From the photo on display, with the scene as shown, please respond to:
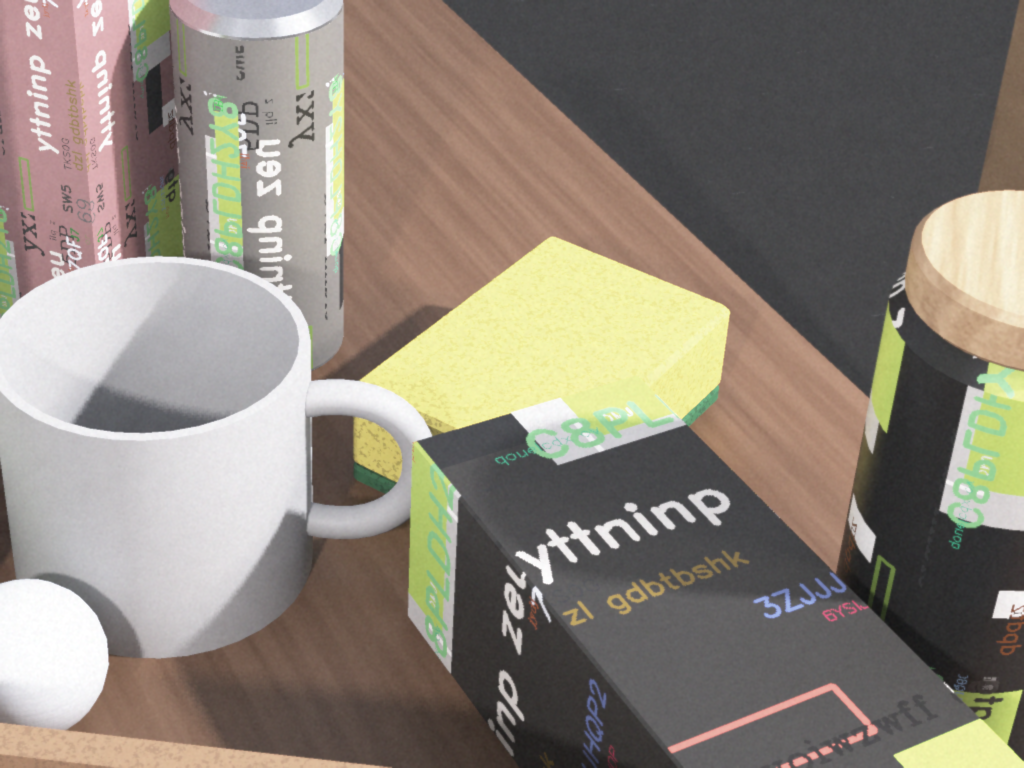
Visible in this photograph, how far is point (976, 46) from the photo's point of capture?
302.7 cm

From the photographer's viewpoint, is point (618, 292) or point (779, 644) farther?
point (618, 292)

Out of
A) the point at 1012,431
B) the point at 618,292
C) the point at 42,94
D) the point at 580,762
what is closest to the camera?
the point at 1012,431

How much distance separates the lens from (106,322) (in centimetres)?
59.2

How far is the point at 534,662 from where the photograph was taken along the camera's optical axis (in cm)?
50.9

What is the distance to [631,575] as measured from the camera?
50.3cm

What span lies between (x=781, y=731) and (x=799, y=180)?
7.426 feet

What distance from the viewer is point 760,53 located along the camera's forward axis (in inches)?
117.00

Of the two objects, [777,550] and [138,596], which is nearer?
[777,550]

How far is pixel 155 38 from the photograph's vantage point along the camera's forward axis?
62.6 centimetres

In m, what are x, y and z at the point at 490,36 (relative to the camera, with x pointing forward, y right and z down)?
(2.973, -0.032, -0.518)

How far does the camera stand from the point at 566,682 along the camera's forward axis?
1.622ft

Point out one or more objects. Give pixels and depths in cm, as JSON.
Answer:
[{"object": "mug", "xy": [183, 497], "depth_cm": 53.1}]

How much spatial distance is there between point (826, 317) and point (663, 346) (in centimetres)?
180.9

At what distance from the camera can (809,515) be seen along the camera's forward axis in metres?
0.629

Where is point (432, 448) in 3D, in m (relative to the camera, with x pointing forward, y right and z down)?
(0.541, -0.022, 0.017)

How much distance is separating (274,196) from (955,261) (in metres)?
0.237
